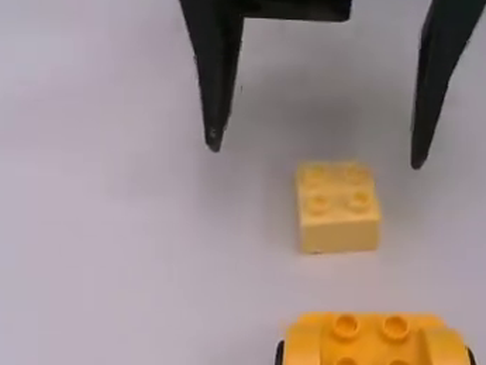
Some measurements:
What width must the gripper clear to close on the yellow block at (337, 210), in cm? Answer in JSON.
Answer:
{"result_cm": 3.4}
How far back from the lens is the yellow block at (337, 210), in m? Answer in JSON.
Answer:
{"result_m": 0.227}
